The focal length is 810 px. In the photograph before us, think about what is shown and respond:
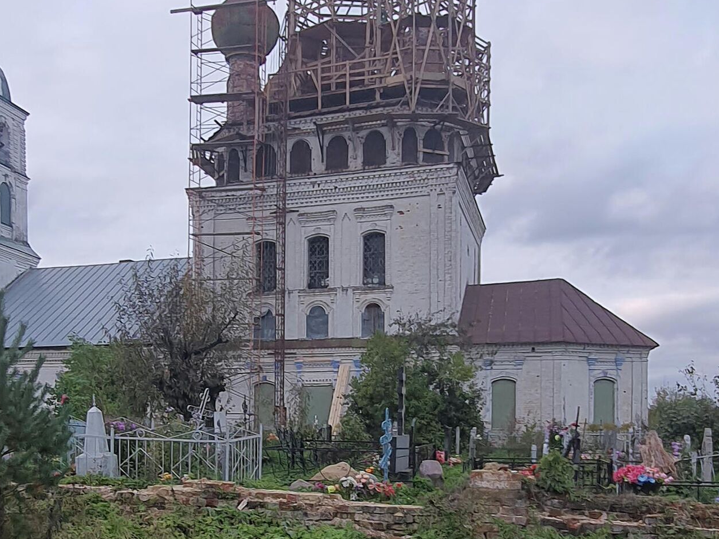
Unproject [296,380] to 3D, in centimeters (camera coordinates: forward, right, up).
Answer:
(2562, -200, -353)

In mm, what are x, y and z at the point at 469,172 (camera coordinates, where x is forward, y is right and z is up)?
(29184, 3860, 3447)

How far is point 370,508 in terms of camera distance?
10.6m

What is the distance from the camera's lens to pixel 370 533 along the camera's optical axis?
1046 cm

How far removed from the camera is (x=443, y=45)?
93.8 feet

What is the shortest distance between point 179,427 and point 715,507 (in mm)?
8924

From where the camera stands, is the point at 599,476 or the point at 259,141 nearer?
the point at 599,476

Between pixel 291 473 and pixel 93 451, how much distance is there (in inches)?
174

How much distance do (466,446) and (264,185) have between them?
1083 centimetres

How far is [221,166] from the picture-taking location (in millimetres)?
28042

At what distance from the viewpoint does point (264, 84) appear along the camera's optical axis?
94.2 ft

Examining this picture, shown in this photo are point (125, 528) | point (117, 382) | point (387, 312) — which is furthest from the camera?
point (387, 312)

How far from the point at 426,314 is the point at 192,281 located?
7.42 meters

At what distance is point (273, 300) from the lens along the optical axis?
86.2 ft

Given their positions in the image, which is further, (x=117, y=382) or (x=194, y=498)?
(x=117, y=382)

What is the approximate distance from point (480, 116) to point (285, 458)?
54.7 feet

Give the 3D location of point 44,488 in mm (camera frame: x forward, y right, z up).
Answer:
(9004, -3624, -2535)

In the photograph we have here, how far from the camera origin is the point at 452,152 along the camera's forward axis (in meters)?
26.8

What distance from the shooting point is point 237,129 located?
27.6 meters

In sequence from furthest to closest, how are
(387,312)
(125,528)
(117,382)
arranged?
(387,312) → (117,382) → (125,528)

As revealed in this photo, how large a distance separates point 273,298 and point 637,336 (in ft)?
37.2

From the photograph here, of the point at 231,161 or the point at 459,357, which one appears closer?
the point at 459,357

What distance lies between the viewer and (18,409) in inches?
339
